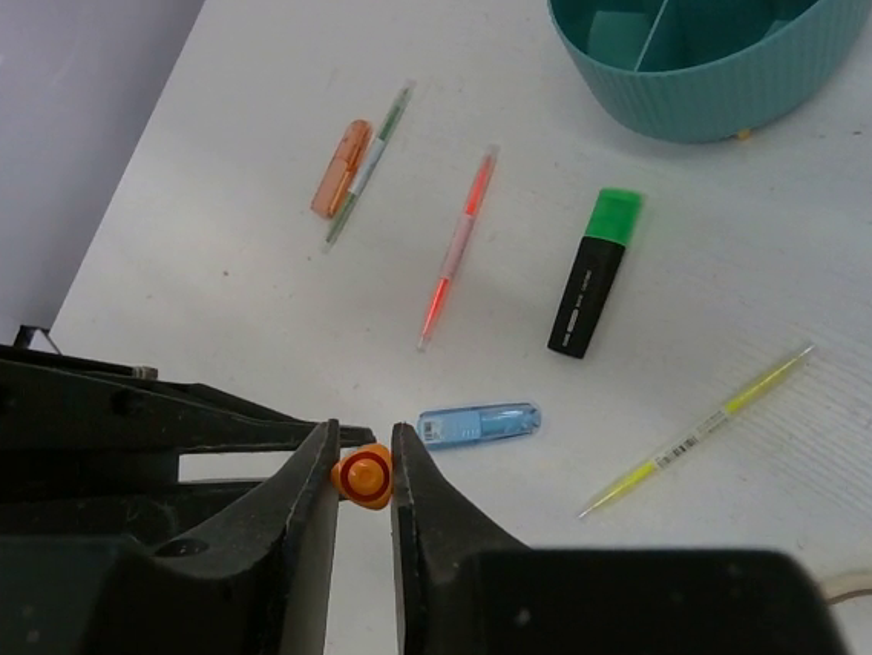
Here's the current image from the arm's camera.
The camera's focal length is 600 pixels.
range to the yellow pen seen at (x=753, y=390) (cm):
32
